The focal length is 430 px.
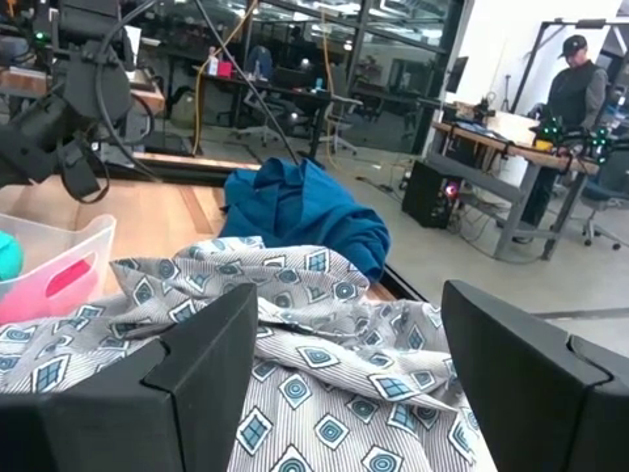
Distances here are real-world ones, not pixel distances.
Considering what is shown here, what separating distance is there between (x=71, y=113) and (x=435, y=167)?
10.903ft

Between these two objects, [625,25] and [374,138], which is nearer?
[625,25]

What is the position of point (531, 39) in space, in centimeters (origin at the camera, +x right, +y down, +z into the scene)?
(186.5, -168.3, 362.3)

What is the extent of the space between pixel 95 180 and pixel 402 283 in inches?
15.50

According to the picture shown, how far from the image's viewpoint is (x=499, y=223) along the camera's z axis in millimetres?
3253

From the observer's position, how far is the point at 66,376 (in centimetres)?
20.6

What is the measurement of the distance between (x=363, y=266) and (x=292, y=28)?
14.535 feet

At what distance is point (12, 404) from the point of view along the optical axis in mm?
34

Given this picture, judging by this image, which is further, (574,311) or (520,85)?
(520,85)

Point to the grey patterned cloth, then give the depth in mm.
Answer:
[295, 380], 225 mm

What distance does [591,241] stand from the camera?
12.434 feet

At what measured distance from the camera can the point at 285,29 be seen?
4.33 m

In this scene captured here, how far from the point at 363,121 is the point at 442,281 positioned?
9.809ft

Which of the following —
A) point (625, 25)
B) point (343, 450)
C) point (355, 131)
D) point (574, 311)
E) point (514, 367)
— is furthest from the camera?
point (355, 131)

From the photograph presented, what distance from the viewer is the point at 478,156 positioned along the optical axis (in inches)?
135.84

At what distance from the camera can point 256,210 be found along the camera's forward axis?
59.1cm

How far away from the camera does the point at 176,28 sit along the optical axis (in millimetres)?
3809

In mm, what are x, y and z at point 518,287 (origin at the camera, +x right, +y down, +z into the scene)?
(1307, 331, 2724)
